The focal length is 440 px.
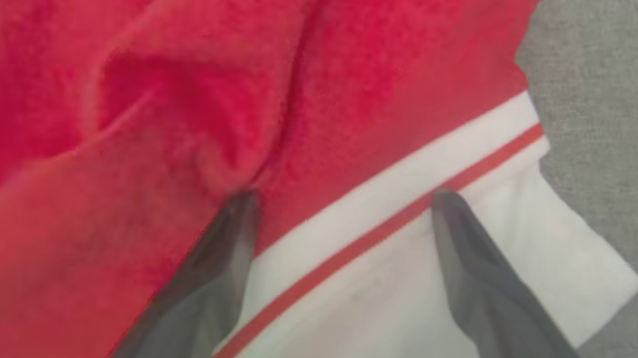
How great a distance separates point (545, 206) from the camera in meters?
0.13

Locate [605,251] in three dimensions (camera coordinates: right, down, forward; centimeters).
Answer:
(8.4, 2.1, 12.2)

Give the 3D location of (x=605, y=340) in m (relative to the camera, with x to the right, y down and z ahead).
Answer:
(0.081, 0.046, 0.117)

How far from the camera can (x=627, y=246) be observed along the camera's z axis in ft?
0.40

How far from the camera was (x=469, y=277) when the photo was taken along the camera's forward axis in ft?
0.25

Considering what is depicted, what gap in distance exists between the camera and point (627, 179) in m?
0.12

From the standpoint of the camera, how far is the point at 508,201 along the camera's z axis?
124 millimetres

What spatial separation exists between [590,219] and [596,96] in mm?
41

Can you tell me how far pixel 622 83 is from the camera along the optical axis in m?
0.13

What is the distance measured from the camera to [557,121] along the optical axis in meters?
0.14

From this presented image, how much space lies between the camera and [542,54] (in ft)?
0.47

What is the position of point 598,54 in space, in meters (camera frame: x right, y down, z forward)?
(0.093, -0.042, 0.137)

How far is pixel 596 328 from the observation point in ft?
0.38
